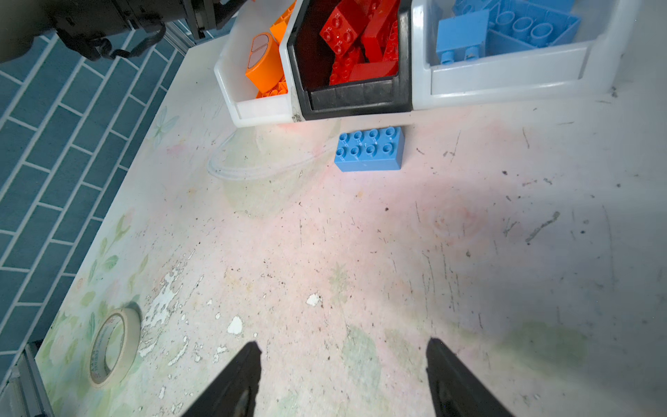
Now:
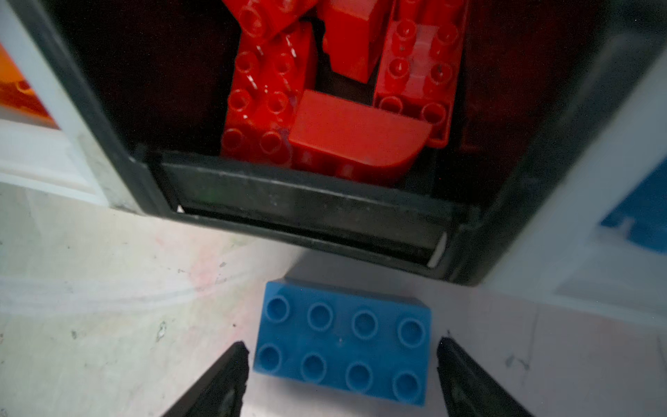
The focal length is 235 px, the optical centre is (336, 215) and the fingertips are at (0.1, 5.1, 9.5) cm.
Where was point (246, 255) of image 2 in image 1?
[333, 140]
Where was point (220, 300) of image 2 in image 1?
[323, 158]
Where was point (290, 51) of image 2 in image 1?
[351, 57]
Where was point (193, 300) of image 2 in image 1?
[313, 160]
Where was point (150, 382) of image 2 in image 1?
[295, 192]
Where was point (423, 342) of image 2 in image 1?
[394, 133]
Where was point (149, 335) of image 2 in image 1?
[296, 176]
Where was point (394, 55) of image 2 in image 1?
[388, 46]
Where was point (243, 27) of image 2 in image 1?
[335, 52]
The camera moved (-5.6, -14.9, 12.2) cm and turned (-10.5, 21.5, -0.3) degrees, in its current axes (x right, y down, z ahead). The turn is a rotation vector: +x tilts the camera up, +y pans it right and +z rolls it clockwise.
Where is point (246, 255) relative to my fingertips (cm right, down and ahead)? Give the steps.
Same point in image 1: (333, 140)
Lens distortion: small, but non-square pixels can throw off triangulation
Estimated depth ≈ 11.7 cm
Right of the camera ≈ -4.5 cm
Down from the camera ≈ 1.8 cm
Offset = (right, down, depth) - fingertips = (-4.5, 1.8, 11.7) - (0.1, 5.1, 9.5) = (-4.6, -3.3, 2.2) cm
Between the fingers? no
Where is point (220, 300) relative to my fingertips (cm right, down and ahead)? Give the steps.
Same point in image 1: (323, 158)
Lens distortion: small, but non-square pixels can throw off triangulation
Estimated depth ≈ 11.5 cm
Right of the camera ≈ -5.7 cm
Down from the camera ≈ 3.9 cm
Offset = (right, down, depth) - fingertips = (-5.7, 3.9, 11.5) - (0.1, 5.1, 9.5) = (-5.8, -1.2, 2.0) cm
Between the fingers? no
